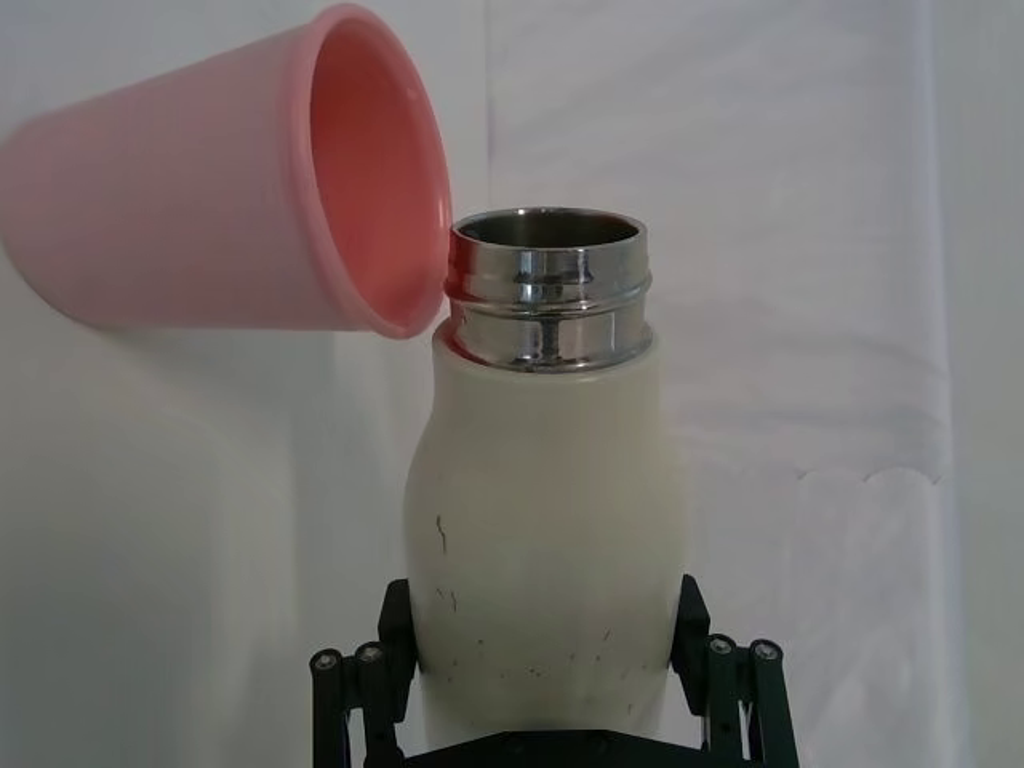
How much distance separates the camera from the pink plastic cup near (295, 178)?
approximately 10.5 cm
